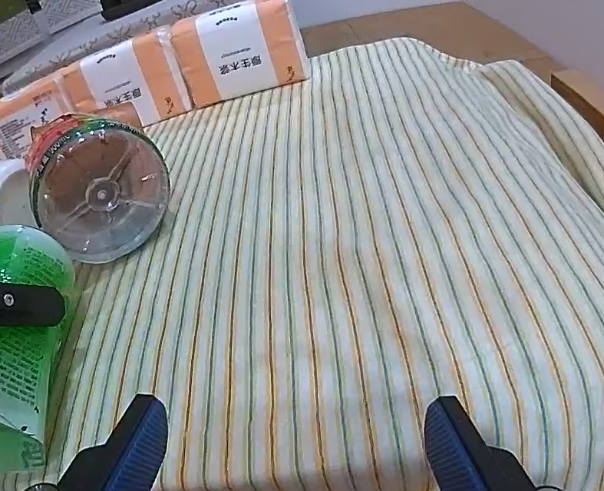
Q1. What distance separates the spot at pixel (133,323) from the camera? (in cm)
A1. Maybe 24.1 cm.

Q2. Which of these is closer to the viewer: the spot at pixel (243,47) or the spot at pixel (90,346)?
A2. The spot at pixel (90,346), it seems.

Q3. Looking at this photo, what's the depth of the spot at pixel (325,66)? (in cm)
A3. Maybe 44.8 cm.

